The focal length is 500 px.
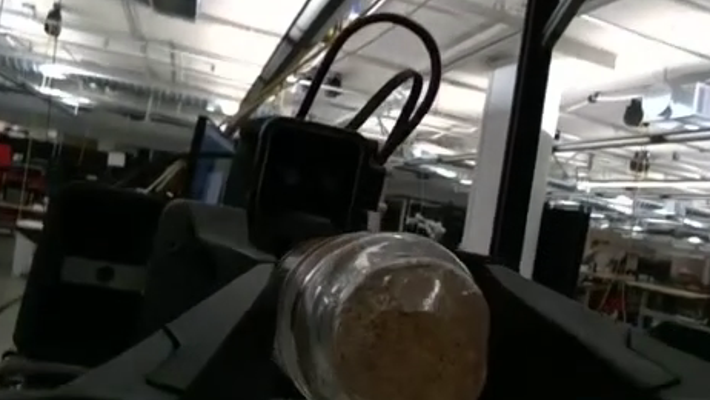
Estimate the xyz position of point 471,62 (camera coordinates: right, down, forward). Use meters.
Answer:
(0.937, -1.118, 4.080)

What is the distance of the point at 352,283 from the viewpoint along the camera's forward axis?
0.252 ft

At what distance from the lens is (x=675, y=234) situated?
4.794m

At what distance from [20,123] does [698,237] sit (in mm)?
6506

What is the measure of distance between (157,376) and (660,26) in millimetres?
3909

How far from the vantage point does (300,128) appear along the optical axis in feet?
0.681

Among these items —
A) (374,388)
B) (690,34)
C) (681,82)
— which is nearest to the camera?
(374,388)

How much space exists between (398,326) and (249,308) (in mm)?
26

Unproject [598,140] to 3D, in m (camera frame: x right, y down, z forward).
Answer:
(2.271, -0.554, 4.729)

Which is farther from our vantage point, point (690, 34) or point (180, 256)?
point (690, 34)

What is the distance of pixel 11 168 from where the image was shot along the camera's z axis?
4.551 metres

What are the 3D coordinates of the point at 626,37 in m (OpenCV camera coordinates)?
(1.834, -1.100, 3.423)

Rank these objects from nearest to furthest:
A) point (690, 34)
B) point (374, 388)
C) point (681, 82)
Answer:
point (374, 388), point (690, 34), point (681, 82)

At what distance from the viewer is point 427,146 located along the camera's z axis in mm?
5047

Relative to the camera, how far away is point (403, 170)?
16.602 feet

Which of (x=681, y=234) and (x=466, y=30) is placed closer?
(x=466, y=30)

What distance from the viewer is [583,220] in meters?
4.485

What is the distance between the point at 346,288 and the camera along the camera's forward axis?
7.7 centimetres

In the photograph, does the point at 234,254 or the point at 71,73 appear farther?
the point at 71,73

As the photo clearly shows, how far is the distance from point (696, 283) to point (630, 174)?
1.162m

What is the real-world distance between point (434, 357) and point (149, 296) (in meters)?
0.111

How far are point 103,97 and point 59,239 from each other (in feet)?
17.327

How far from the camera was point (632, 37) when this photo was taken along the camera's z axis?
3.410 meters
